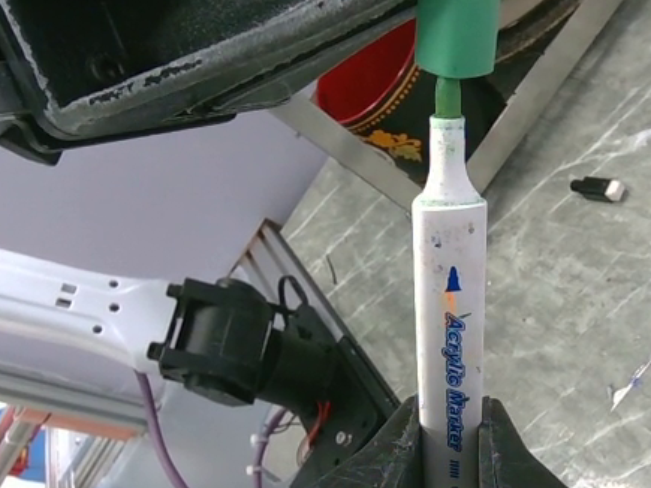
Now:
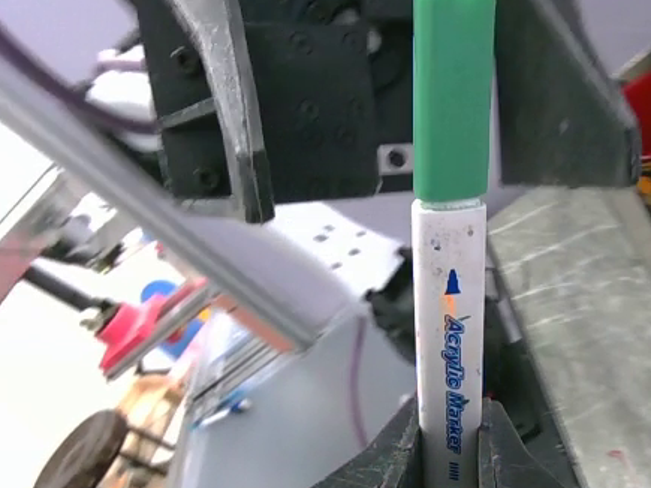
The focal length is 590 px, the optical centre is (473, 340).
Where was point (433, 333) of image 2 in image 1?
moved
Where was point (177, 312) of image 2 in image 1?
[8, 441]
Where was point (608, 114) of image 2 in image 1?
moved
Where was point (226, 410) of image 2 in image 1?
out of view
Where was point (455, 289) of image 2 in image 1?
moved
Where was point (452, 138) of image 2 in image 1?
moved
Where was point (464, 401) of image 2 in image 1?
moved
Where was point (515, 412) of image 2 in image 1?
[357, 411]
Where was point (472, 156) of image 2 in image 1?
moved
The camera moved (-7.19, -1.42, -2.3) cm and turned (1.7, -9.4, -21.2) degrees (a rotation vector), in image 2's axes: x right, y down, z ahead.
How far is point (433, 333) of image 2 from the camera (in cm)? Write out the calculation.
Same point in image 1: it moved, so can't triangulate
Depth ≈ 11.1 cm
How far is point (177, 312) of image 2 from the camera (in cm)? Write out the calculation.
Same point in image 1: (8, 441)
Lens distortion: too large to triangulate
Depth ≈ 126.5 cm
